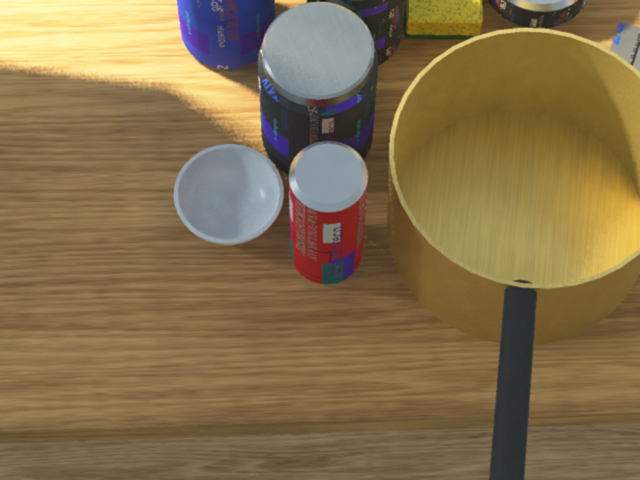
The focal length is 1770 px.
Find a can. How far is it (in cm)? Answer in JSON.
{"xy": [327, 211], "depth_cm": 118.0}
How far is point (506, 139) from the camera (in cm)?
134.4
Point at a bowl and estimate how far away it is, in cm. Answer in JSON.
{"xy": [228, 194], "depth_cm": 132.4}
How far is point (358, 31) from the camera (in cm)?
123.6
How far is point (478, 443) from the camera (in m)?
2.17
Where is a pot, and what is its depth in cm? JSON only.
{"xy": [518, 200], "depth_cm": 132.4}
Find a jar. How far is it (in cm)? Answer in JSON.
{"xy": [316, 81], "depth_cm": 121.9}
